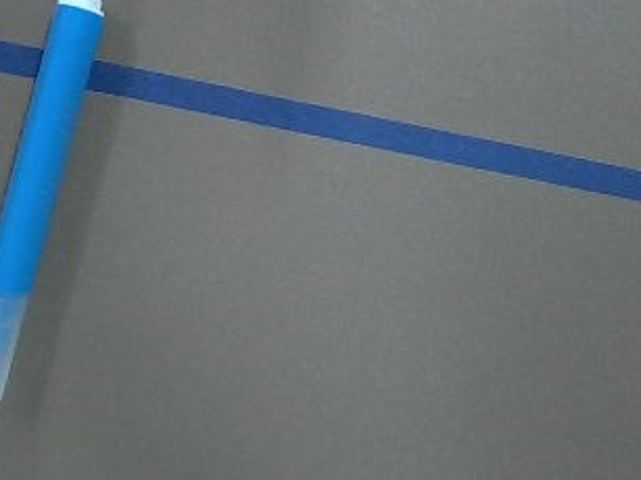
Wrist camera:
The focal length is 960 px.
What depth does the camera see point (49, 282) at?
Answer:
Approximately 0.310m.
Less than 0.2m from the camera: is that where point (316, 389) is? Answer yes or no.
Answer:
No.
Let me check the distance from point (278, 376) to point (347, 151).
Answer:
I'd say 0.078m.
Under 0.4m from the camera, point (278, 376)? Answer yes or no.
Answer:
Yes.
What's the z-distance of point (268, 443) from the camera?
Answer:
Close to 0.323m.
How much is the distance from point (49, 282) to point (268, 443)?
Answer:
0.090m
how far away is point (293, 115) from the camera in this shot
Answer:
0.316m or so.
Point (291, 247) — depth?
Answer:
0.319m or so.
